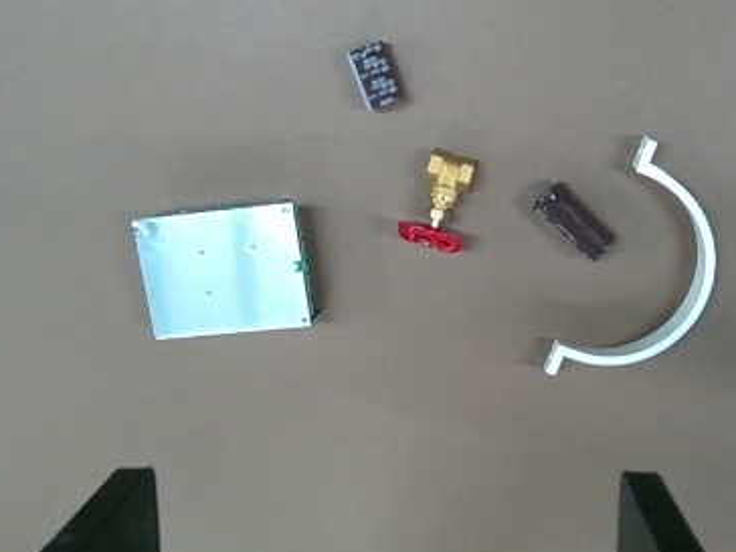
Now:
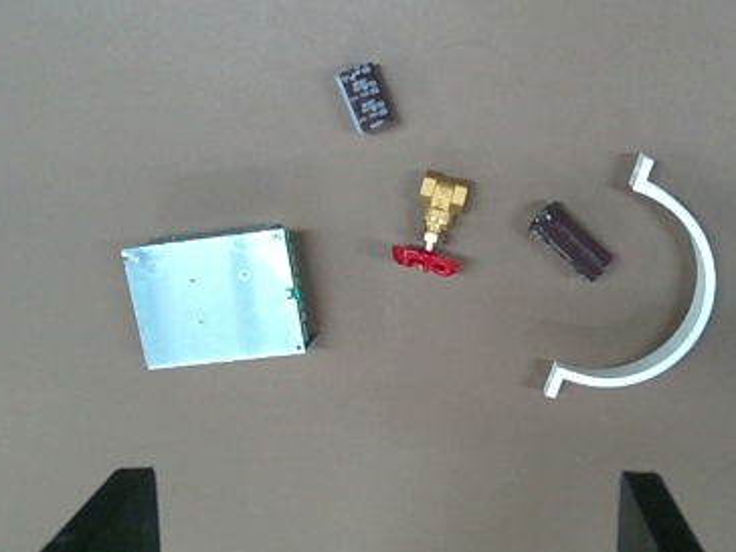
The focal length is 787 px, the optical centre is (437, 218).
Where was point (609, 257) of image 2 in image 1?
[611, 237]
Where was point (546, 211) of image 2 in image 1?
[551, 190]
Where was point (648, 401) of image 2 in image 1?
[646, 380]
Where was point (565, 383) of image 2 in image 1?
[565, 361]
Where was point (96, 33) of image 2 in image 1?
[111, 7]
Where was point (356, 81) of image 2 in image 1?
[367, 59]
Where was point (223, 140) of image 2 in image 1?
[234, 115]
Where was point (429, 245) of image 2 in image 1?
[435, 222]
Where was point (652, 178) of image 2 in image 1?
[655, 161]
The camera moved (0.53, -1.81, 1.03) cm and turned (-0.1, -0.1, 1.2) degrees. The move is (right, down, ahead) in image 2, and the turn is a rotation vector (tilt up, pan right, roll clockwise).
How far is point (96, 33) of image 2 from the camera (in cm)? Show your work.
Match in image 1: (111, 7)
Lens distortion: small
Corrected for the turn = (111, 7) rotated by (0.1, 0.1, -1.2) degrees = (108, 13)
Parallax in y = 13 - 33 = -20 px
Pixels from centre = 13 - 218 = -205 px
Depth = (focal length * move down - pixels from centre * move ahead) / parallax = (787 * (-1.81) - (-205) * 1.03) / (-20) = (-1424.47 - (-211.15)) / (-20) = -1213.32 / (-20) = 60.7 cm
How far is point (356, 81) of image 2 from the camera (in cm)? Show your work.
Match in image 1: (367, 59)
Lens distortion: small
Corrected for the turn = (367, 59) rotated by (0.1, 0.1, -1.2) degrees = (365, 59)
Parallax in y = 59 - 81 = -22 px
Pixels from centre = 59 - 218 = -159 px
Depth = (focal length * move down - pixels from centre * move ahead) / parallax = (787 * (-1.81) - (-159) * 1.03) / (-22) = (-1424.47 - (-163.77)) / (-22) = -1260.7 / (-22) = 57.3 cm
